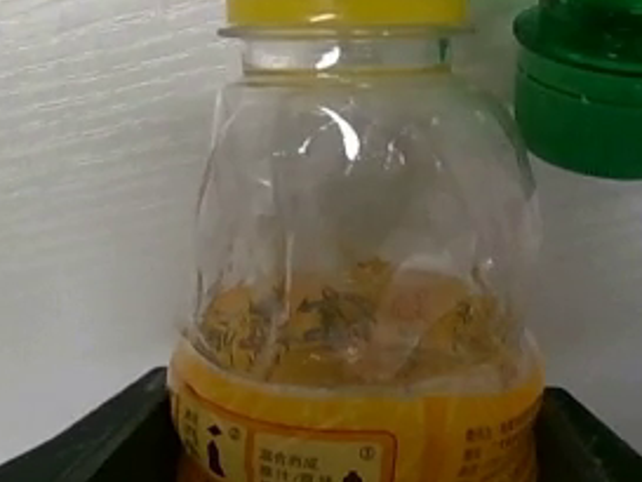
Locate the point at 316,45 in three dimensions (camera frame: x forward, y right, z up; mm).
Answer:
(119, 0, 24)

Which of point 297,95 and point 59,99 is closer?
point 297,95

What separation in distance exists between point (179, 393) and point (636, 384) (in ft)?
0.293

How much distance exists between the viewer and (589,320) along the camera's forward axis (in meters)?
0.165

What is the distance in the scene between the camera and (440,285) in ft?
0.395

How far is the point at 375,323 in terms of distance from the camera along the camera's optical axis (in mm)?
118

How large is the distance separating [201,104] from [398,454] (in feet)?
0.231

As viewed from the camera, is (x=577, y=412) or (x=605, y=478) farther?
(x=577, y=412)

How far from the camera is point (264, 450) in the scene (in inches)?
4.56

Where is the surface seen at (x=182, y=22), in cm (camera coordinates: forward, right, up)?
(15.1, -2.2, 3.4)

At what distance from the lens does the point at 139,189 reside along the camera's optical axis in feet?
0.524

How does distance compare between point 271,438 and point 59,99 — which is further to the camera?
point 59,99

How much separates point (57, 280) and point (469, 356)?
81 millimetres

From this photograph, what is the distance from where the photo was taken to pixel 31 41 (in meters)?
0.152

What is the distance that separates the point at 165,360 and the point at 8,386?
0.030m

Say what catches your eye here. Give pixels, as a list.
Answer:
- clear orange-capped bottle (349, 266)

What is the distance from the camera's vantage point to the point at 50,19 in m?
0.151

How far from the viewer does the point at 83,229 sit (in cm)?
16.2
